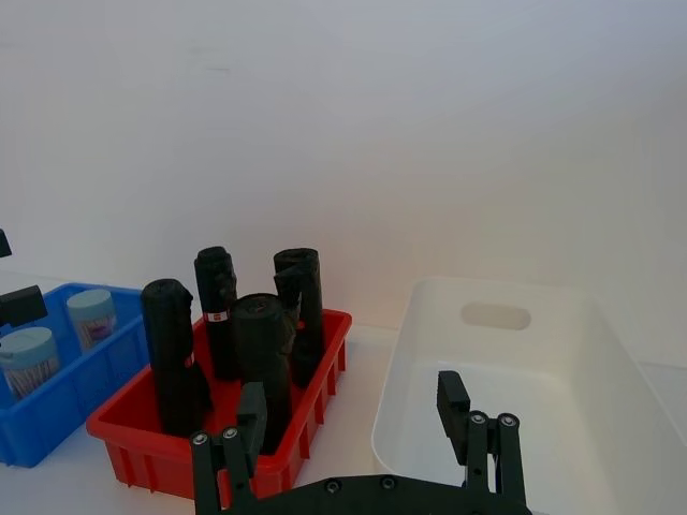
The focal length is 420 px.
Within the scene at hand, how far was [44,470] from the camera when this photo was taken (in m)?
0.392

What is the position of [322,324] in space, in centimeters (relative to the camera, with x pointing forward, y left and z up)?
(47.1, 2.1, -7.4)

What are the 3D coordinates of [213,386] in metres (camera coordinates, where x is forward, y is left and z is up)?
(0.498, 0.152, -0.152)

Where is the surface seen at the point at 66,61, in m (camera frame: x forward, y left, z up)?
(0.601, 0.395, 0.282)

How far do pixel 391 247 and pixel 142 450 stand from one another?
1.215 ft

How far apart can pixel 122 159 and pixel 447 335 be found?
0.539 m

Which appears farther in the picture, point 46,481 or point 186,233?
point 186,233

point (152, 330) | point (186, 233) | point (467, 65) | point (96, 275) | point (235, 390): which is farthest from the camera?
point (96, 275)

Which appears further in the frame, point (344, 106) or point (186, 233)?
point (186, 233)

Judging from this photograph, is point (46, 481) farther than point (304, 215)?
No

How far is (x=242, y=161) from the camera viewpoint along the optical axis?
0.586 metres

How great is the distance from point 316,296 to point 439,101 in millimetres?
262

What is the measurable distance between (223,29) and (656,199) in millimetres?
539

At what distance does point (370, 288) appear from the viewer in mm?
611

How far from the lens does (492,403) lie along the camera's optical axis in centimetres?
46.2

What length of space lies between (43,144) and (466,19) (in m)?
0.656

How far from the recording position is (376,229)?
22.41 inches

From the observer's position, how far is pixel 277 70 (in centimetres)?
52.1

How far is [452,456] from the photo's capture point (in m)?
0.400

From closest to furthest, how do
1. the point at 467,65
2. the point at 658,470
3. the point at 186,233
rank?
1. the point at 658,470
2. the point at 467,65
3. the point at 186,233

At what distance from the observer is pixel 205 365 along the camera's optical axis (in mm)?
500

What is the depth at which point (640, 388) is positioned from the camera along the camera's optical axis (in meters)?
0.328

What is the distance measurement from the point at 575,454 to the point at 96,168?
739mm
